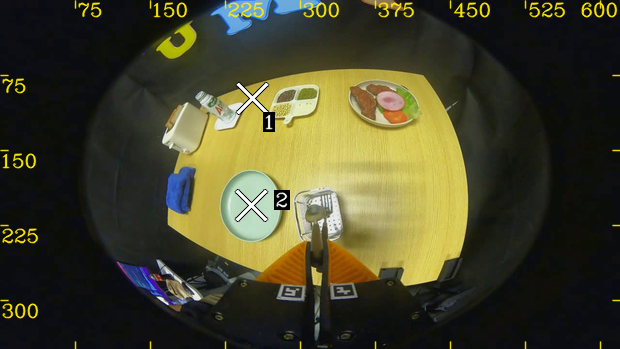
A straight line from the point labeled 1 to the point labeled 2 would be 497mm long.
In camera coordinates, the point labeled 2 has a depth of 400mm.
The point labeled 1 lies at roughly 542mm from the camera.
